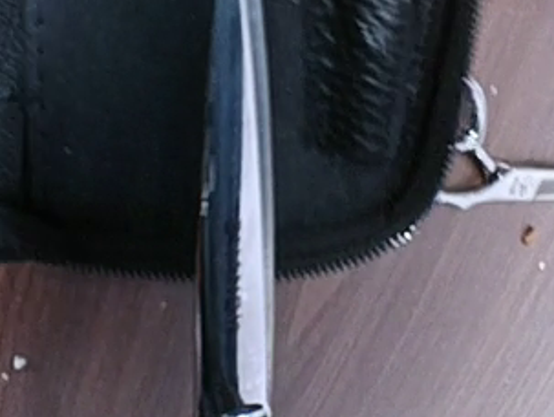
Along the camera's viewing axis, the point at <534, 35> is 20.1 cm out.
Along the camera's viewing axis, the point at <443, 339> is 24.6 cm out.
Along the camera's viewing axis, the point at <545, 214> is 25.7 cm out.
